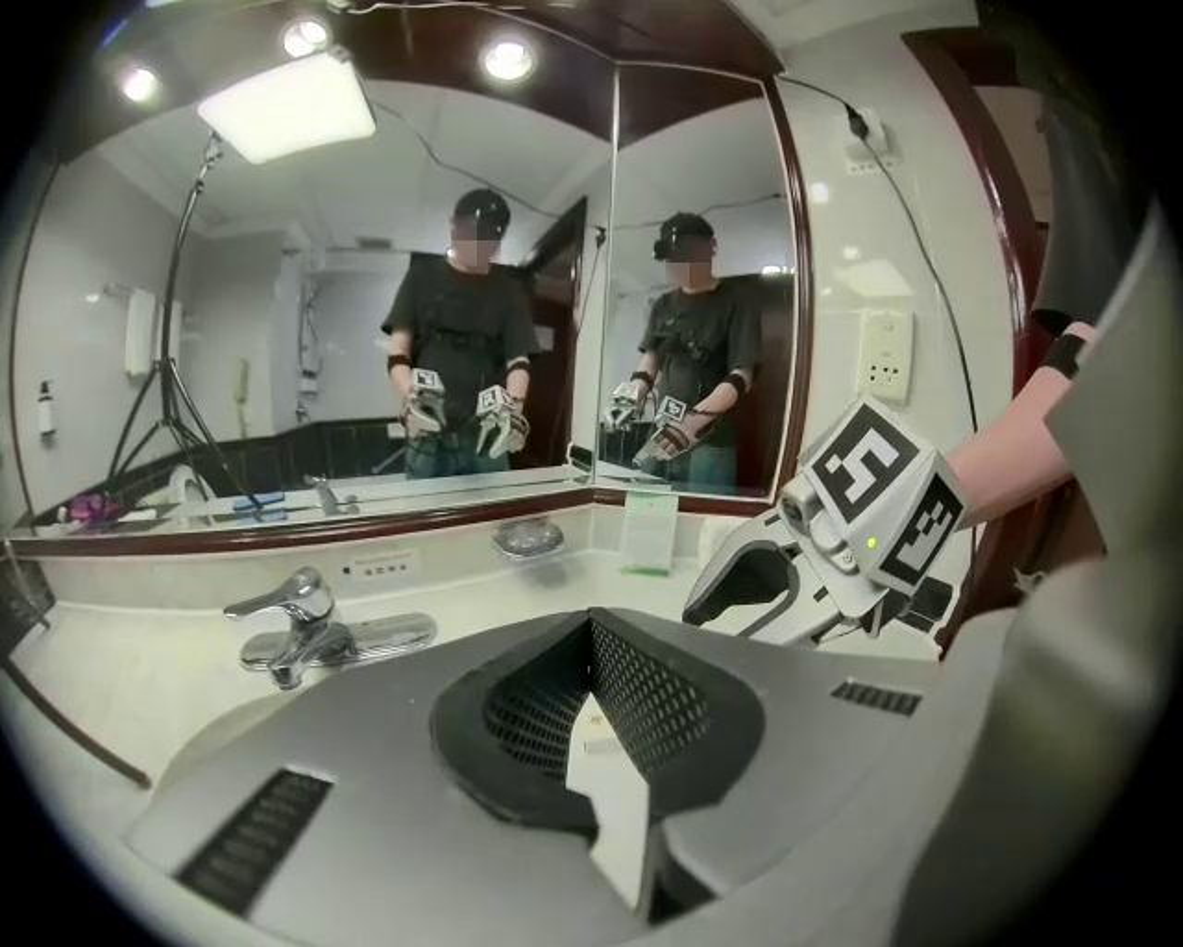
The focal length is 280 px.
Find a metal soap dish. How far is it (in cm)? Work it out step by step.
Position in the image: (529, 539)
Opposite edges: (494, 538), (562, 538)
Size in pixels = 562 − 494 = 68 px
Physical size ≈ 10.5 cm
Distance from the camera = focal length × physical size ÷ size in pixels = 280 × 10.5 ÷ 68 = 43.2 cm
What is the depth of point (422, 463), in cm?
87.4
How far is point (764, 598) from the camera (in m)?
0.190
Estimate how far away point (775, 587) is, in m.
0.177
